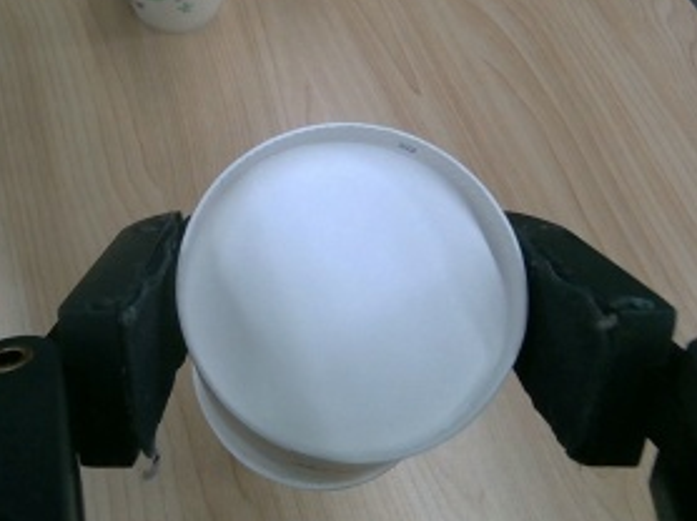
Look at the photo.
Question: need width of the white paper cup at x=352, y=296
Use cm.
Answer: 5.2 centimeters

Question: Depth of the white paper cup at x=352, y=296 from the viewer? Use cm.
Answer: 8.4 centimeters

